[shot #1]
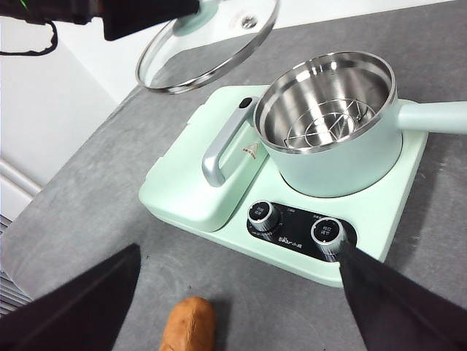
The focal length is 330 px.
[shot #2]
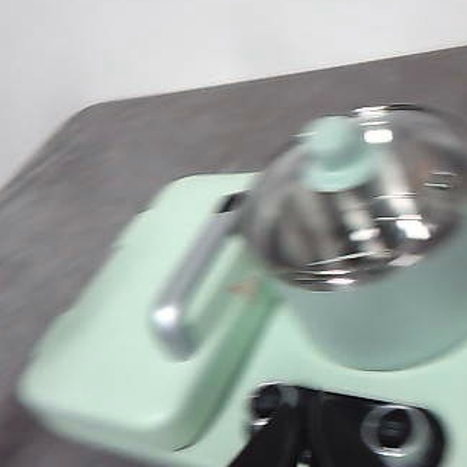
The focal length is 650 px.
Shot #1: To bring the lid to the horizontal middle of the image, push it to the right.
